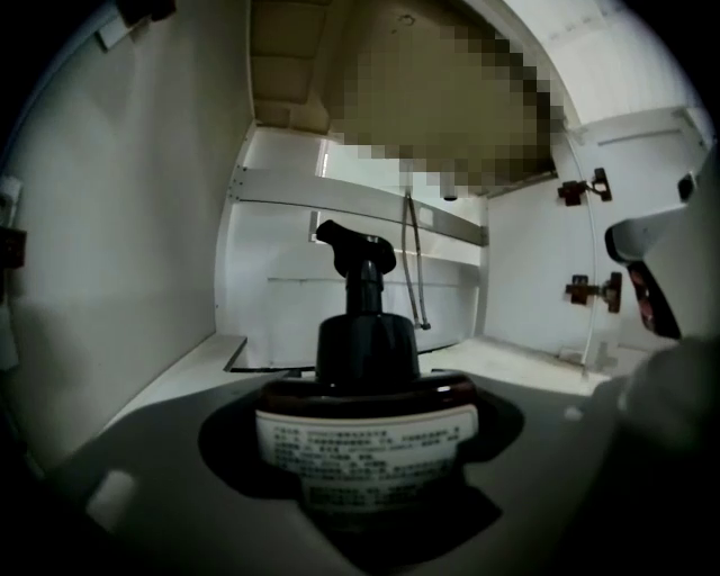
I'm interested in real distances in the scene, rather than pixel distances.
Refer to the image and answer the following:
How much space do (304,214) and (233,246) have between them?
18.9 centimetres

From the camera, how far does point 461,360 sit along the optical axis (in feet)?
0.761

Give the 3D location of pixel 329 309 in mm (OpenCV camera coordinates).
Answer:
(-89, 60, 441)

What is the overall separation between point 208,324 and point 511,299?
24.25 inches

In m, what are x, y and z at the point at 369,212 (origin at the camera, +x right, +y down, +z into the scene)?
(0.018, -0.198, 0.422)

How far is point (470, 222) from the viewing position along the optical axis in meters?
0.565

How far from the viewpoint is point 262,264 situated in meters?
0.370

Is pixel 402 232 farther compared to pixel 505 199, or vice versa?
pixel 402 232

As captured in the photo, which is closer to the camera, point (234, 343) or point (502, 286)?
point (234, 343)

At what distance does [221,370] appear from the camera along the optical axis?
0.168m

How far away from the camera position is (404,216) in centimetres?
44.9

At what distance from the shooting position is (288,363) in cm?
41.4

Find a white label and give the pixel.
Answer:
[365, 433]

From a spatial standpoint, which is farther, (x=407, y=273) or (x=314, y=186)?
(x=407, y=273)

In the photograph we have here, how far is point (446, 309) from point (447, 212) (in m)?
0.349

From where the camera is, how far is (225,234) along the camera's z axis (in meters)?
0.309

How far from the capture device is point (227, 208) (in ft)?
0.982

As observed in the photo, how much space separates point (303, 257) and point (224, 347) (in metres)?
0.262
